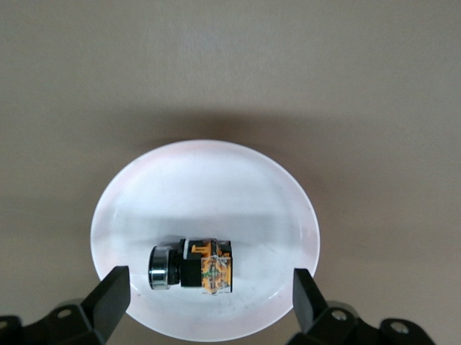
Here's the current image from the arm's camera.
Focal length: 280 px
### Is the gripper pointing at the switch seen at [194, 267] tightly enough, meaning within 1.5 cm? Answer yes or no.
no

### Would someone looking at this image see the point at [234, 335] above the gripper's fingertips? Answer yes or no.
no

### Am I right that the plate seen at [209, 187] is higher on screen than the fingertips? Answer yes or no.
yes

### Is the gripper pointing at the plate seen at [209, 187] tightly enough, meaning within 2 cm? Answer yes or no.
no

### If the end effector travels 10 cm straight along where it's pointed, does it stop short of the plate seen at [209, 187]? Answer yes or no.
no

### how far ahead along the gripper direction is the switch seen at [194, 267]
~5.0 cm

